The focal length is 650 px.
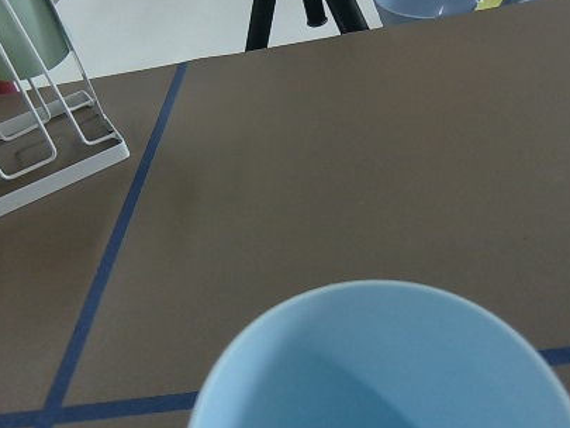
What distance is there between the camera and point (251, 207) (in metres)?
0.444

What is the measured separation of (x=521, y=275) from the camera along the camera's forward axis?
13.60 inches

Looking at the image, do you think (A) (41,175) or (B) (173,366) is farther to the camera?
(A) (41,175)

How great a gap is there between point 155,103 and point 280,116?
13.0 centimetres

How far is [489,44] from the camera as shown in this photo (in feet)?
1.791

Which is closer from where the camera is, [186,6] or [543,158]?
[543,158]

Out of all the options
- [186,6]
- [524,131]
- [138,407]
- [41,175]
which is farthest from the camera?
[186,6]

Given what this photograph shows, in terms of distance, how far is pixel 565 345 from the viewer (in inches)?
12.07

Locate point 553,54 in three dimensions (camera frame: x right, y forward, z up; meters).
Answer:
(0.218, 0.511, 0.129)

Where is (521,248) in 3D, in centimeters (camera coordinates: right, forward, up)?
(13.2, 36.0, -1.9)

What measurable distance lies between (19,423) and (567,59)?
45.0 centimetres

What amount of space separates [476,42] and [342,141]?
172 mm

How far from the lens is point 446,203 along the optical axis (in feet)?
1.320

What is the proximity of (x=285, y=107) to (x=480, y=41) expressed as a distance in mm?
182

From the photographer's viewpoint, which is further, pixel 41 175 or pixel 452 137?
pixel 41 175

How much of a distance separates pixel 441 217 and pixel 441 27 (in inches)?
10.40

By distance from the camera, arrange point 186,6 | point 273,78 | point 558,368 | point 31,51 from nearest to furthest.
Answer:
point 558,368
point 31,51
point 273,78
point 186,6

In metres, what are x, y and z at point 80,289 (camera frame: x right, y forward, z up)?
(-0.125, 0.418, -0.046)

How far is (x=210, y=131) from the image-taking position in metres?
0.533

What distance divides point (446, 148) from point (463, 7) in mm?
371

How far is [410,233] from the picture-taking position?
390 mm

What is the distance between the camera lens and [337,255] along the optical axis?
38.9cm

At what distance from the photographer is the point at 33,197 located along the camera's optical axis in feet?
1.665
